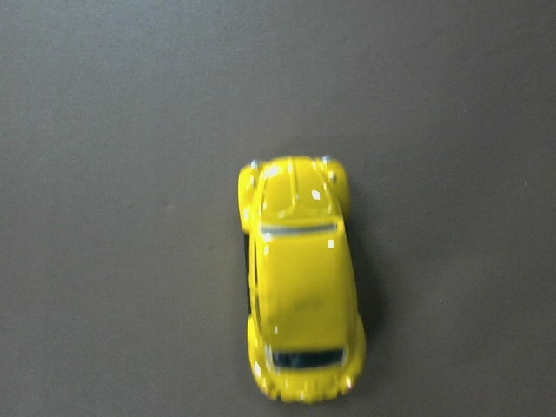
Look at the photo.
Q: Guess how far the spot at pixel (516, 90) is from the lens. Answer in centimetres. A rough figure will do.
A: approx. 20 cm
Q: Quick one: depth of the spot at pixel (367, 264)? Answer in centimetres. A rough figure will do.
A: approx. 19 cm
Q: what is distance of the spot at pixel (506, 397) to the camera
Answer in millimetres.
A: approx. 175 mm
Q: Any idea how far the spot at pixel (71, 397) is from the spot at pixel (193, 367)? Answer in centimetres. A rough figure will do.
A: approx. 5 cm
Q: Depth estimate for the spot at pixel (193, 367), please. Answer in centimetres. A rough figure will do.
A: approx. 18 cm
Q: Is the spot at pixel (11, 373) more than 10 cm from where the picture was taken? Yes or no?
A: yes
